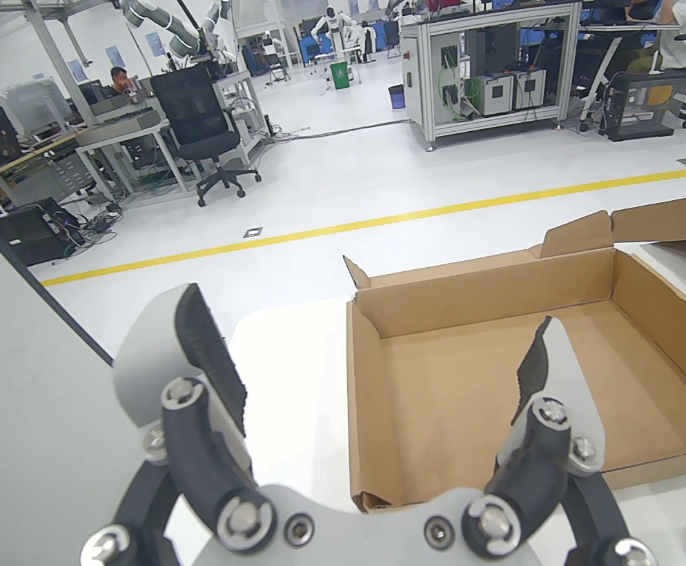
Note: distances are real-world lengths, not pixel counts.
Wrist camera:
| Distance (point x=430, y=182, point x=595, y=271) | 2.2 m. |
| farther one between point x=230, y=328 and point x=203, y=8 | Point x=203, y=8. |
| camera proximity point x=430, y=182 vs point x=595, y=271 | Point x=595, y=271. |
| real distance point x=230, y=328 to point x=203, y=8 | 4.2 m. |
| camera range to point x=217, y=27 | 3.9 m. |
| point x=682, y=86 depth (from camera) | 2.2 m. |
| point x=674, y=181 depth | 1.8 m. |
